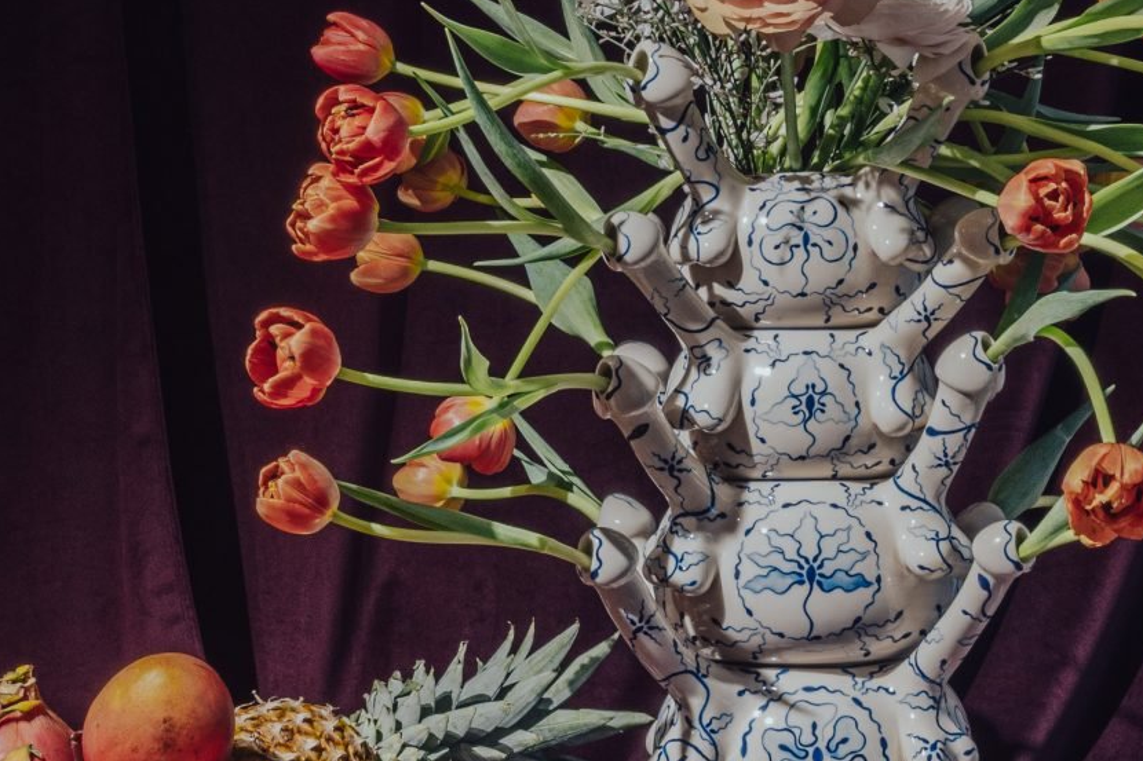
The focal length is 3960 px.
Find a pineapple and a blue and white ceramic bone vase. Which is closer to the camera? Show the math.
Pineapple: pixel (441, 735), depth: about 239.5 cm
Blue and white ceramic bone vase: pixel (803, 637), depth: about 210.1 cm
Compare the depths: 210.1 < 239.5
Answer: blue and white ceramic bone vase
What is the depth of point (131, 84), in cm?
264.1
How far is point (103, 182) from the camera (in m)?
2.632
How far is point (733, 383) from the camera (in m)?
2.107
